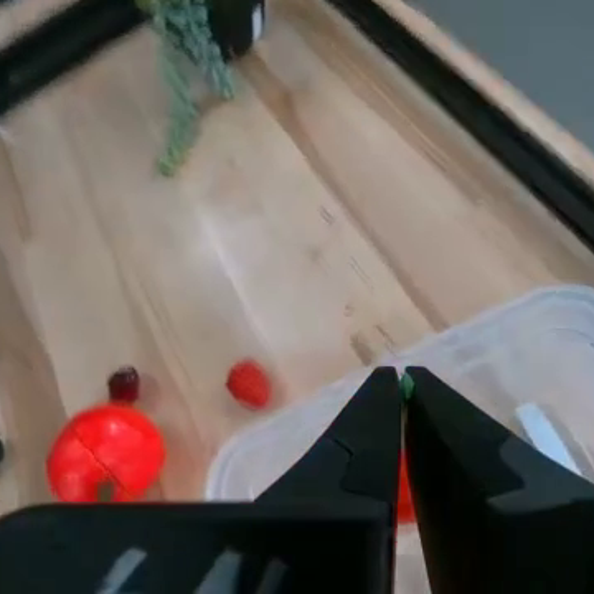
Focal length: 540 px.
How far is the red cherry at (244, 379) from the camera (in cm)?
30.4
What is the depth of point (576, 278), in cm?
30.1
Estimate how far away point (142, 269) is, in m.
0.384
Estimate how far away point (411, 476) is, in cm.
9.2
